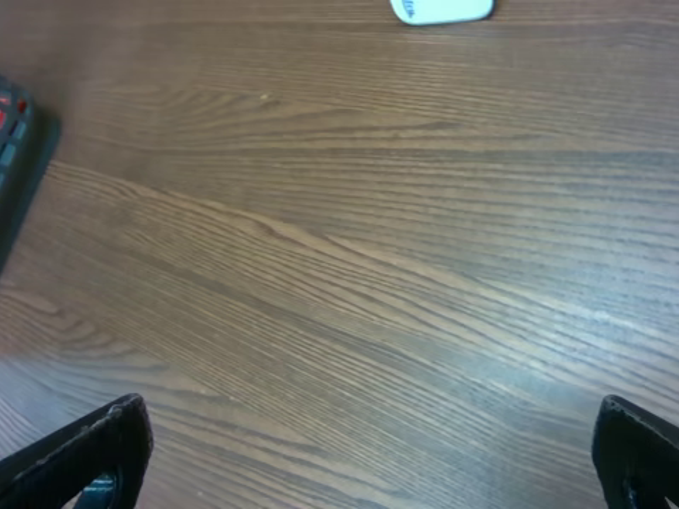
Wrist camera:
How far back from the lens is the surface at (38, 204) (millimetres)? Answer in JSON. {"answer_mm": 616}
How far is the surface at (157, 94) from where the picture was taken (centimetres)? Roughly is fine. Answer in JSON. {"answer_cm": 56}
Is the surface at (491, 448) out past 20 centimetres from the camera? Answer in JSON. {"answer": true}
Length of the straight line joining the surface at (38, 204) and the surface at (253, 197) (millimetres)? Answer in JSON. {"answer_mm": 345}
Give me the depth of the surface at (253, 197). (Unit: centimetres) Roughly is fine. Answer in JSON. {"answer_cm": 45}
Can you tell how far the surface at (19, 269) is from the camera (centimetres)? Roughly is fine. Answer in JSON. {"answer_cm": 60}
